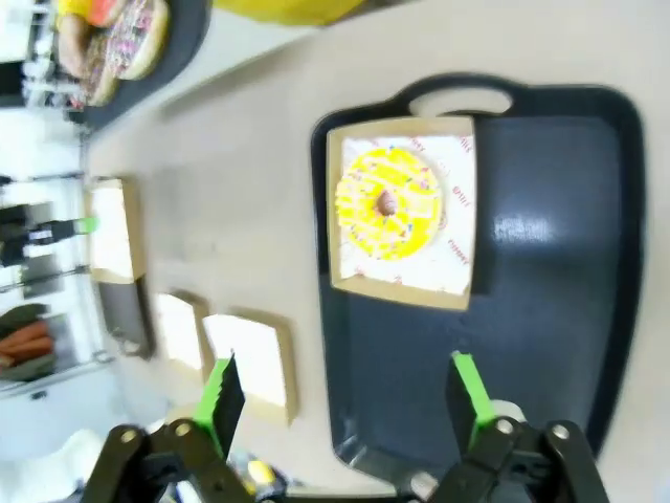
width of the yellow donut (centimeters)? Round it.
9 cm
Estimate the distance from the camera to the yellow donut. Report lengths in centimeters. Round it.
30 cm
